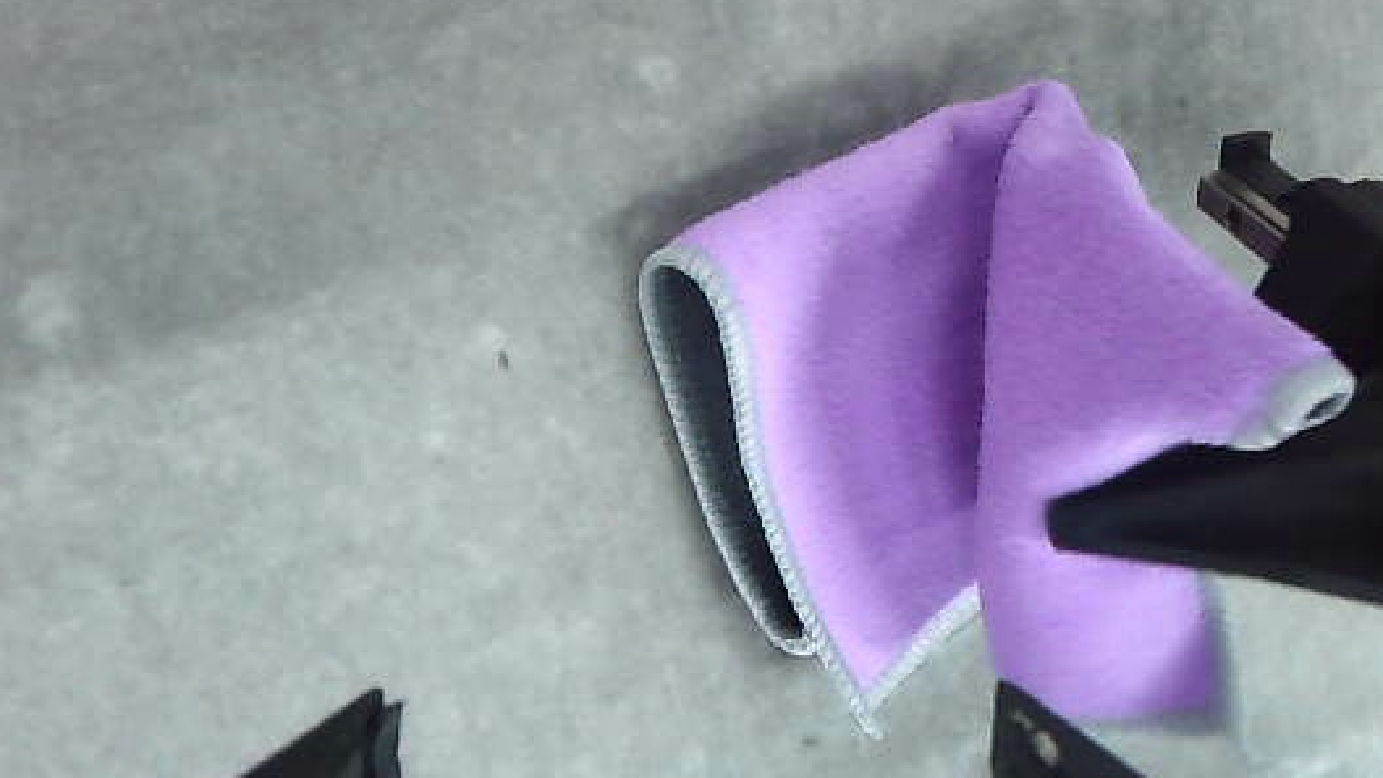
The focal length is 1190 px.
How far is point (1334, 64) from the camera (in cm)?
37.9
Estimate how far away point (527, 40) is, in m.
0.241
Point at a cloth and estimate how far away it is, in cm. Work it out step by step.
Pixel: (941, 331)
Endpoints: (886, 138), (1148, 712)
Size in pixels = sqrt((1148 - 886)^2 + (712 - 138)^2) = 631 px
True size ≈ 13.8 cm
Depth = focal length * true size / size in pixels = 1190 * 13.8 / 631 = 26.0 cm
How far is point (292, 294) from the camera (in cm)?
22.1
